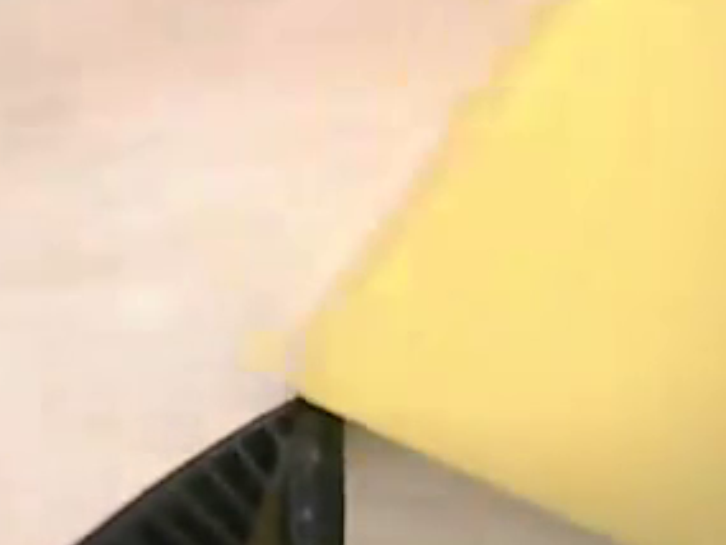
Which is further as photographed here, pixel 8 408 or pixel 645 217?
pixel 8 408

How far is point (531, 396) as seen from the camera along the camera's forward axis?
0.12 metres

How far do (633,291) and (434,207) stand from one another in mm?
21

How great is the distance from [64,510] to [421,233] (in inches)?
2.25

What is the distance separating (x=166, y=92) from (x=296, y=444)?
1.42 inches

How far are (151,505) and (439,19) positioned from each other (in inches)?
1.99

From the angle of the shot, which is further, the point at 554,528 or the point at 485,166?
the point at 554,528

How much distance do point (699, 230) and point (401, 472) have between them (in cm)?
4.3

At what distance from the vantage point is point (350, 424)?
0.408 ft

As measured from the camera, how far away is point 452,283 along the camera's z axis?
0.11 metres

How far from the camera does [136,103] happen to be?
110 mm

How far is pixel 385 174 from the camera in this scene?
4.40 inches

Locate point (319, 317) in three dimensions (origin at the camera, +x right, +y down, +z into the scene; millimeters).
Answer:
(-4, 5, 120)

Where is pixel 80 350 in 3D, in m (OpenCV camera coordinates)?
(-0.030, 0.008, 0.125)

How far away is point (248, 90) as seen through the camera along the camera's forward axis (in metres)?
0.11

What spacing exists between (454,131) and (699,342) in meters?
0.03

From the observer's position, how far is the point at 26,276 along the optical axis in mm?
121

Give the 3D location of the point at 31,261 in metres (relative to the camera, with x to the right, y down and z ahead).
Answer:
(-0.034, -0.001, 0.120)

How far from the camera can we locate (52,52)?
108mm

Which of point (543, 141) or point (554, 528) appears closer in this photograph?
point (543, 141)

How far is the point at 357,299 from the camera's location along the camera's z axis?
116 mm
